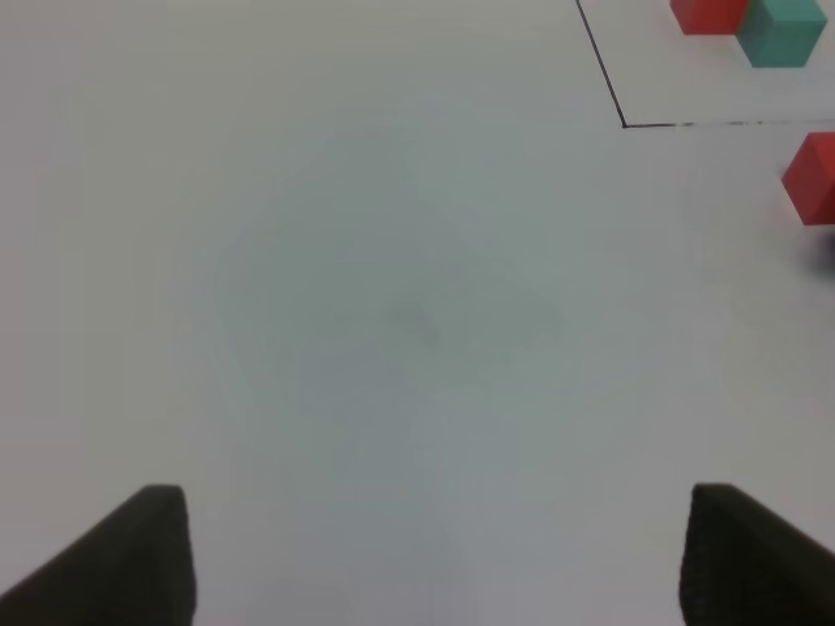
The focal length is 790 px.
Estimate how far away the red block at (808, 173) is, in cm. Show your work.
Physical size ≈ 4.9 cm
Edge pixels: (808, 134), (808, 224)
Size in the image = 224 − 134 = 90 px
Depth = focal length × physical size / size in the image = 790 × 4.9 / 90 = 43.0 cm
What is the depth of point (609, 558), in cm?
32.9
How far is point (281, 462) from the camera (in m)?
0.350
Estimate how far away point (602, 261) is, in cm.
42.2
